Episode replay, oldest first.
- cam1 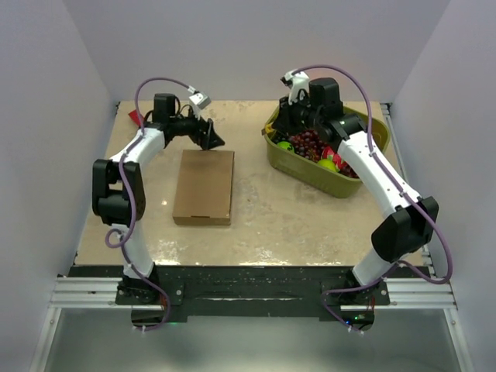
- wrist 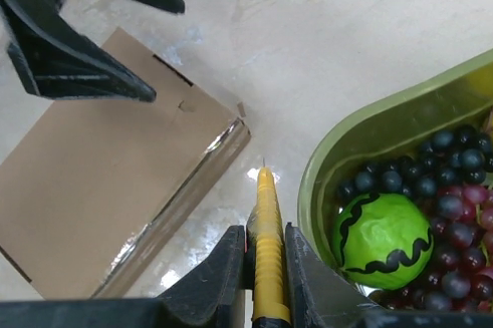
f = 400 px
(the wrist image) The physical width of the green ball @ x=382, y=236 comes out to 7.7 cm.
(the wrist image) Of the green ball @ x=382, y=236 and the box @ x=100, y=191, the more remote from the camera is the box.
